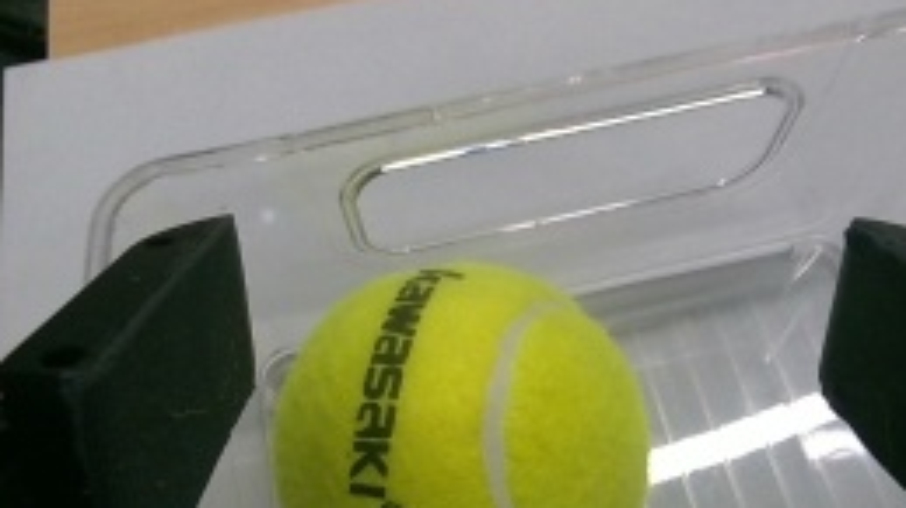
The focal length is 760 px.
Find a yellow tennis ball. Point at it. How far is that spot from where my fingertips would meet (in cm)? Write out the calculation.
Where the fingertips would meet: at (523, 296), depth: about 10.8 cm
Yellow tennis ball: at (459, 450), depth: about 11.2 cm
Ahead = object depth - fingertip depth = 11.2 - 10.8 = 0.4 cm
Right of the fingertips: about -0.9 cm
Down from the fingertips: about 2.2 cm
Straight-line distance = sqrt(ahead^2 + right^2 + down^2) = sqrt(0.4^2 + (-0.9)^2 + 2.2^2) = 2.4 cm
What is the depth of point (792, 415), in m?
0.175
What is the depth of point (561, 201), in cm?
20.1
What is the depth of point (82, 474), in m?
0.070
